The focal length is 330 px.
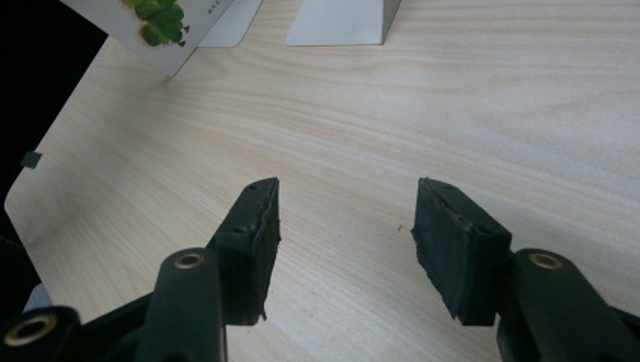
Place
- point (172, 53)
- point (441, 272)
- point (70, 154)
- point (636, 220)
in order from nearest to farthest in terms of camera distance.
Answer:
point (441, 272), point (636, 220), point (172, 53), point (70, 154)

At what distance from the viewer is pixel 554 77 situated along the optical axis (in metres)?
0.145

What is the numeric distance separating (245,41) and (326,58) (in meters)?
0.094

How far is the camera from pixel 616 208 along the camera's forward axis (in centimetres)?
11.9

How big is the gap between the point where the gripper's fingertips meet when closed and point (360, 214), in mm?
58

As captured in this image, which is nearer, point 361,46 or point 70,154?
point 361,46

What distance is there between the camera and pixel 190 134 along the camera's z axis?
26.6cm

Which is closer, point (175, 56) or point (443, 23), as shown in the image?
point (443, 23)

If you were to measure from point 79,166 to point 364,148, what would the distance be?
0.328 meters

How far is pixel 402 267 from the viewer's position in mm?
148

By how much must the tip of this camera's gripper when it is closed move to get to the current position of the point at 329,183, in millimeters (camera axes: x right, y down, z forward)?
(-3, -5, 71)

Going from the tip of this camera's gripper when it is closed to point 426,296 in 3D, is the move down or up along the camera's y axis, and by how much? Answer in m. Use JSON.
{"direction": "down", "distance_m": 0.043}

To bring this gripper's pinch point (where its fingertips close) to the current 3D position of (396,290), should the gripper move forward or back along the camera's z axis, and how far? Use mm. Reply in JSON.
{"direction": "forward", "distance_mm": 34}

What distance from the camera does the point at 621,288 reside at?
111 millimetres

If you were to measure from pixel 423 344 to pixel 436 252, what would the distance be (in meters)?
0.067

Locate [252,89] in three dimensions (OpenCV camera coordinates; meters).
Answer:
(-0.050, -0.069, 0.247)

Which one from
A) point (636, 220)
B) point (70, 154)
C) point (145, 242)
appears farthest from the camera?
point (70, 154)

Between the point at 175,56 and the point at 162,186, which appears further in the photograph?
the point at 175,56

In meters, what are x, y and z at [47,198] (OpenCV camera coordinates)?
(-0.300, 0.019, 0.359)

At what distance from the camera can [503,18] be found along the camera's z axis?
167 mm

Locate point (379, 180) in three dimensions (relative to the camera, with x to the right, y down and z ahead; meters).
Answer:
(0.031, 0.000, 0.169)

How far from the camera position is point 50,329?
5.2cm

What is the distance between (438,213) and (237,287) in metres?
0.053

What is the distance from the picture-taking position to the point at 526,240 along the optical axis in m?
0.129

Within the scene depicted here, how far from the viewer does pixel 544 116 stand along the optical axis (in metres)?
0.141

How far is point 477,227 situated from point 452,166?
0.292 feet

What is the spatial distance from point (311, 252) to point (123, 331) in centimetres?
11.7
